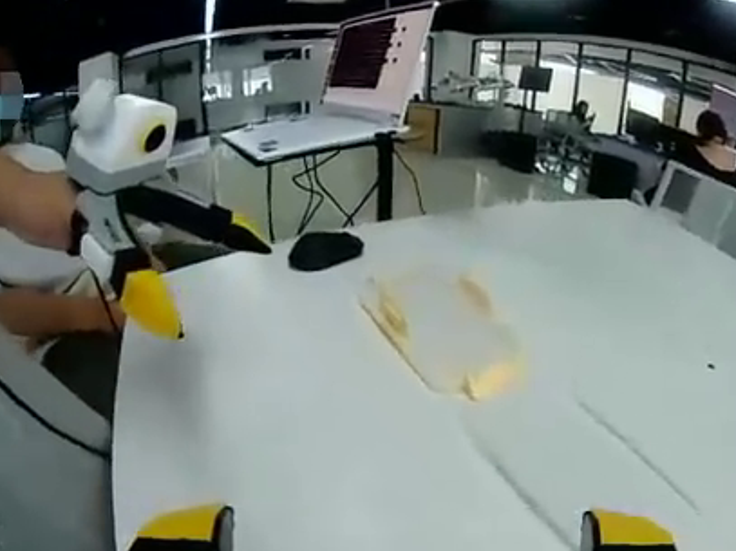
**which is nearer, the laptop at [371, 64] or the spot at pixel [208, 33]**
The laptop at [371, 64].

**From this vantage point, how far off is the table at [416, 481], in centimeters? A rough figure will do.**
Approximately 22 centimeters.

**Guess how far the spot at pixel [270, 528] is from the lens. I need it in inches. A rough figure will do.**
Approximately 8 inches.

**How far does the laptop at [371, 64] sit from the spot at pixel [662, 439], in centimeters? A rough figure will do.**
Approximately 74 centimeters.

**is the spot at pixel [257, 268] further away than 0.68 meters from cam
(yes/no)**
No.

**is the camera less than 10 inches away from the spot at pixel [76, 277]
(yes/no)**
No.

